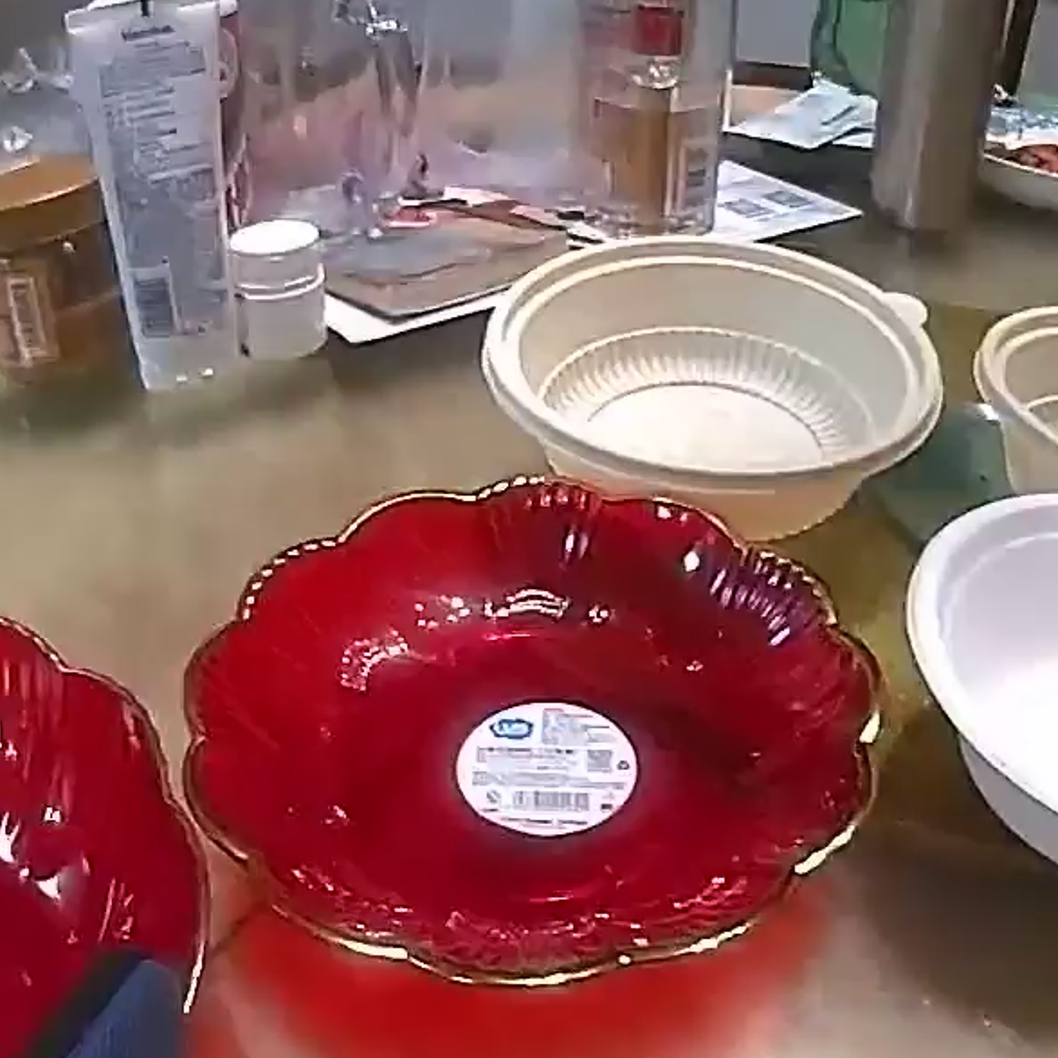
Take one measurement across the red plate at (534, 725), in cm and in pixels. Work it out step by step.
Actual size ≈ 15.5 cm
Edge pixels: (193, 730), (875, 730)
Apparent size = 875 - 193 = 682 px
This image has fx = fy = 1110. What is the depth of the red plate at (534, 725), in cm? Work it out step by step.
Distance from the camera = focal length · actual size / apparent size = 1110 · 15.5 / 682 = 25.2 cm
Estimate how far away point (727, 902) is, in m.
0.211
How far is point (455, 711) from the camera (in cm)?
28.0
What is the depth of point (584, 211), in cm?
54.6
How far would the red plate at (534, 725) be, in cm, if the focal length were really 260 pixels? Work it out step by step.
Distance from the camera = focal length · actual size / apparent size = 260 · 15.5 / 682 = 5.9 cm
